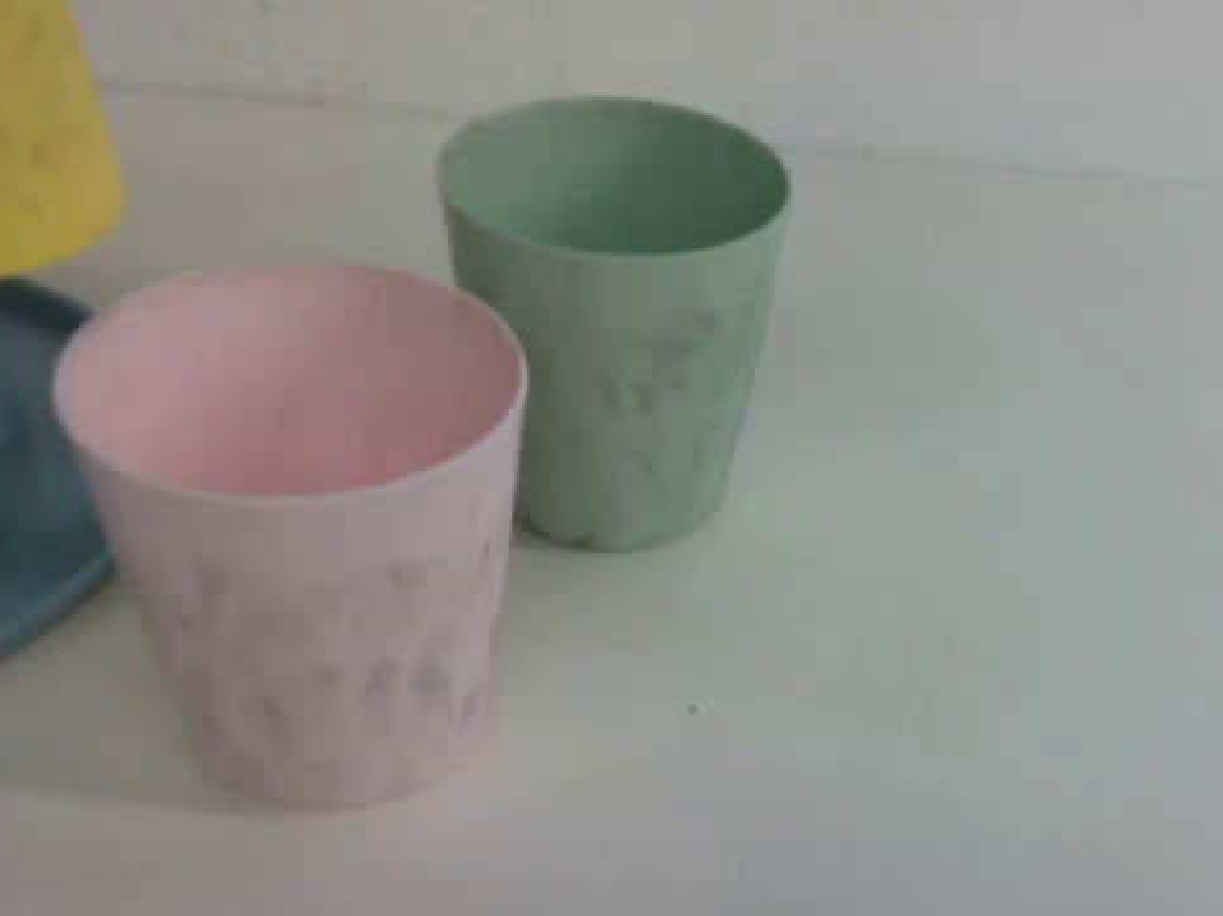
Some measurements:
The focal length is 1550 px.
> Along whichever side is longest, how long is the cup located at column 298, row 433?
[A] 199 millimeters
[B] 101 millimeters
[B]
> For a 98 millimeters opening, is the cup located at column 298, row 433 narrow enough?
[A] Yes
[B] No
[A]
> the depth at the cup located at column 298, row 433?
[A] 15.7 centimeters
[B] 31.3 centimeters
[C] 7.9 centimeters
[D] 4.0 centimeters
[B]
